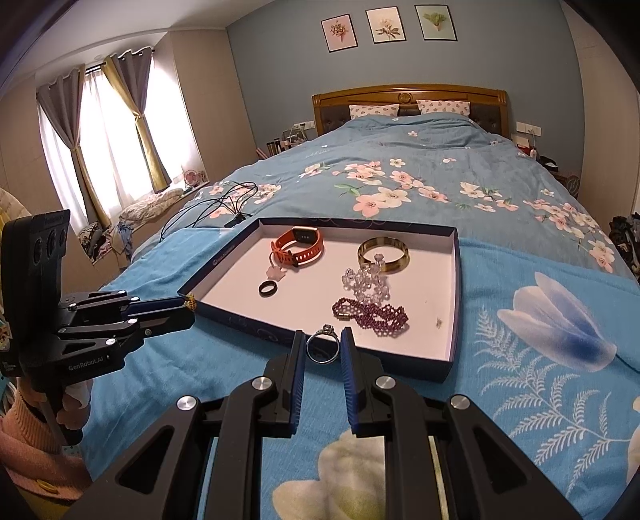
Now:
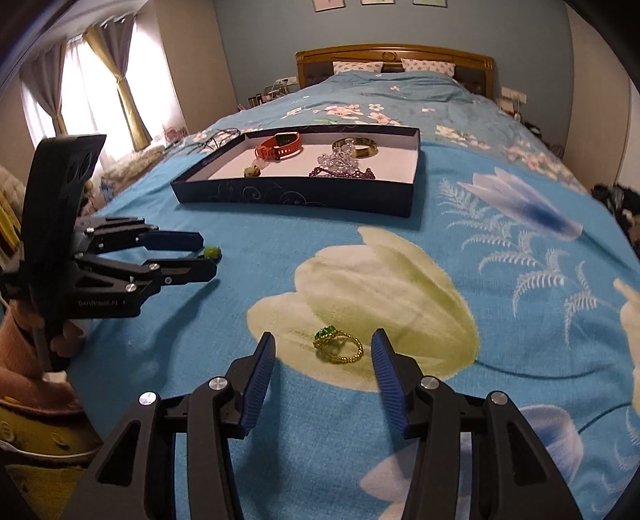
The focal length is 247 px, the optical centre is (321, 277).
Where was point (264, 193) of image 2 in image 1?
[281, 339]
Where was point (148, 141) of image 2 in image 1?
[167, 182]
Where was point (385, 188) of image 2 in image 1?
[422, 362]
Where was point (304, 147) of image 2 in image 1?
[326, 246]
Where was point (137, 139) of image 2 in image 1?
[156, 180]
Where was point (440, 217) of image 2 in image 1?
[475, 377]
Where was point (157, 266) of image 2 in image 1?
moved
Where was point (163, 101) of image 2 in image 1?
[182, 141]
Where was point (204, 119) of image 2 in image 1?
[224, 161]
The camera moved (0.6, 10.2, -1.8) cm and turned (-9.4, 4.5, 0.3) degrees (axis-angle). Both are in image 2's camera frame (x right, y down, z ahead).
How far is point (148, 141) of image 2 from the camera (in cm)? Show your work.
Same point in image 1: (167, 182)
Lens distortion: too large to triangulate
Depth by eye ~ 175.2 cm
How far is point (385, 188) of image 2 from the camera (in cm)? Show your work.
Same point in image 1: (422, 362)
Lens distortion: too large to triangulate
Depth by eye ~ 18.0 cm
